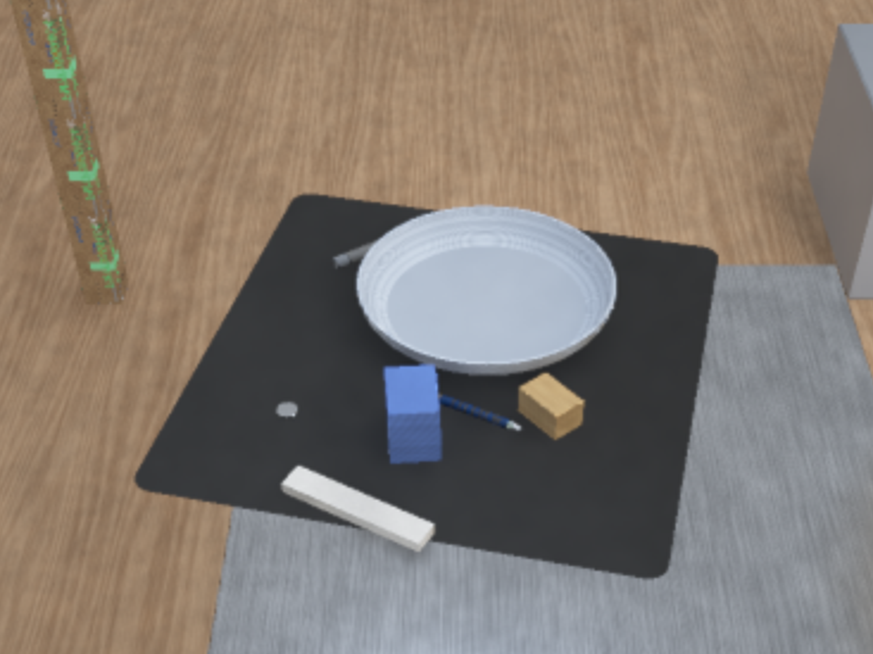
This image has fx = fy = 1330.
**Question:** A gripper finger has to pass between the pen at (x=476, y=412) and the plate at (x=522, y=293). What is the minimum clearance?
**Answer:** 2.2 centimetres.

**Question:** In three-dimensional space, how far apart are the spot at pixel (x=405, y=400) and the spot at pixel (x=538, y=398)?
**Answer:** 11.8 centimetres.

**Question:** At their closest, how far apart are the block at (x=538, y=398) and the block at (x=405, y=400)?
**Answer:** 7.1 centimetres.

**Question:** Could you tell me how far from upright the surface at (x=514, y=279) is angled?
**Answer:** 90 deg.

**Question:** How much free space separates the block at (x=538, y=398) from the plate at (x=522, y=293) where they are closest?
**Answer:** 1.4 centimetres.

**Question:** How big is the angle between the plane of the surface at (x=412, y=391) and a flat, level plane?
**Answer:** 0 deg.

